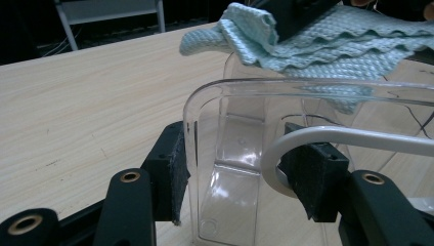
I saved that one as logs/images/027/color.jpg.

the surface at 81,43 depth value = 1877 millimeters
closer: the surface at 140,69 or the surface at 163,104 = the surface at 163,104
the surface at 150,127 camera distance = 264 millimeters
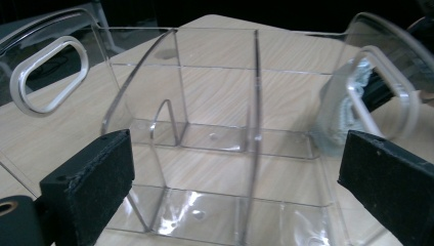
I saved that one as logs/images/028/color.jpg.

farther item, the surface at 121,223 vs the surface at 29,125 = the surface at 29,125
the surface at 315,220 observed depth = 200 millimeters
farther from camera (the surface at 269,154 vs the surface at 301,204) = the surface at 269,154
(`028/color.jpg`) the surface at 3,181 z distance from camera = 241 millimeters
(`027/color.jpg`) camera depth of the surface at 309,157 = 78 millimeters
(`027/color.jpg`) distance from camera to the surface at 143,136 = 253 millimeters
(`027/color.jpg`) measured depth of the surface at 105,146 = 239 millimeters
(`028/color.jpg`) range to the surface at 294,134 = 279 millimeters
